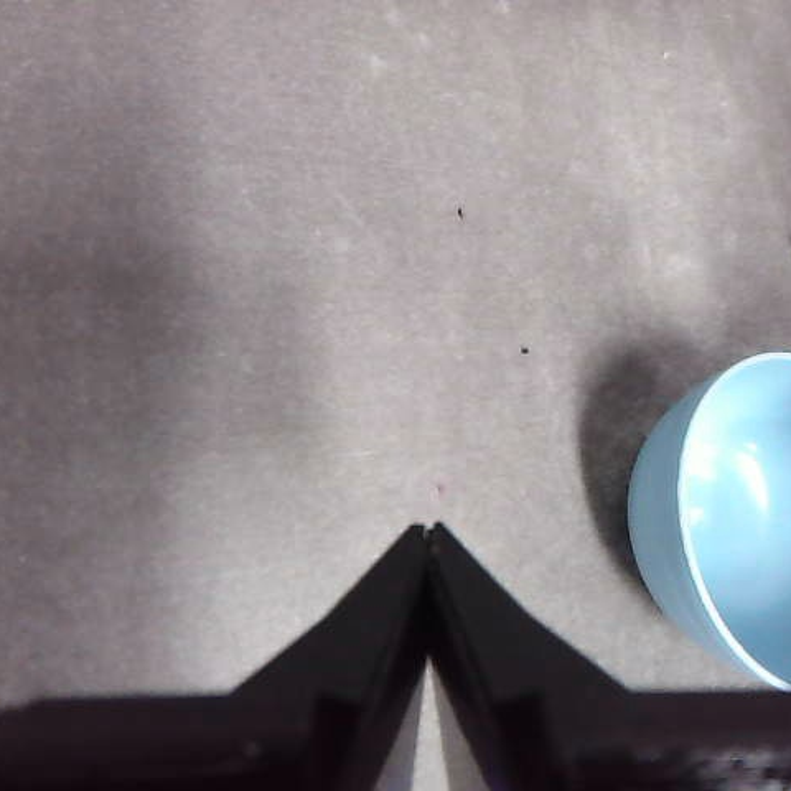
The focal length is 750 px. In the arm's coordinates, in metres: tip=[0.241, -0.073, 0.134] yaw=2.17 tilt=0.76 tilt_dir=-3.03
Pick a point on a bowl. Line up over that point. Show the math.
Bowl: pixel (783, 521)
Going straight down, the gripper lands at: (266, 601)
Gap right in the image ~ 0.214 m
Gap up in the image ~ 0.034 m
Image right, in the arm's axes = (cos(yaw), sin(yaw)) = (cos(2.17), sin(2.17)) = (-0.564, 0.826)
Image up, in the arm's axes = (-sin(yaw), cos(yaw)) = (-0.826, -0.564)
Move = gap right * image right + gap up * image up = 0.214 * (-0.564, 0.826) + 0.034 * (-0.826, -0.564) = (-0.149, 0.158) m
Target = tip + move = (0.241, -0.073) + (-0.149, 0.158) = (0.092, 0.085) m
Distance to move = sqrt((-0.149)**2 + 0.158**2) = 0.217 m
Lined up already (within 0.02 m)? 0.217 >= 0.02, so no
